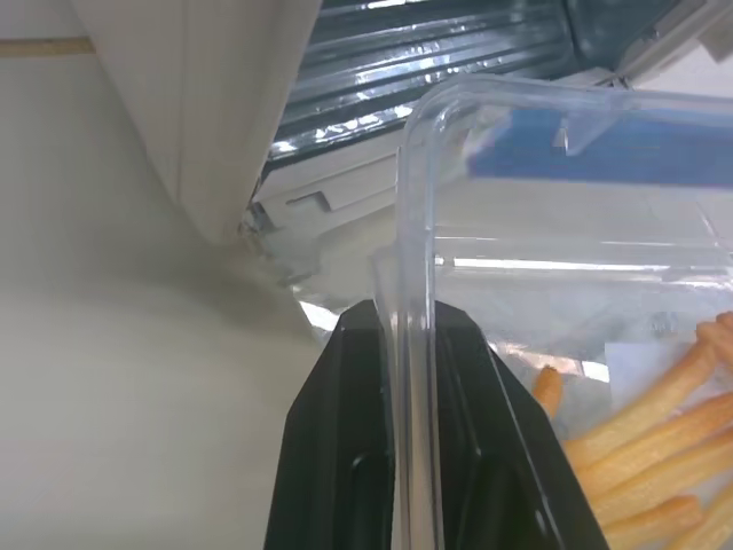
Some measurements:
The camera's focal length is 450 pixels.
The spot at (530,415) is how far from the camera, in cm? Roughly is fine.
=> ~6 cm
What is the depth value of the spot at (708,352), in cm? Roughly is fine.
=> ~14 cm
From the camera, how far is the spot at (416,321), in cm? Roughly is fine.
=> ~8 cm
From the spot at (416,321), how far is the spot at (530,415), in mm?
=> ~25 mm
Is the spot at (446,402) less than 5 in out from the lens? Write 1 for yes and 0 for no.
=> 1
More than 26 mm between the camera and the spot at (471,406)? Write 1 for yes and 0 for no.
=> 1
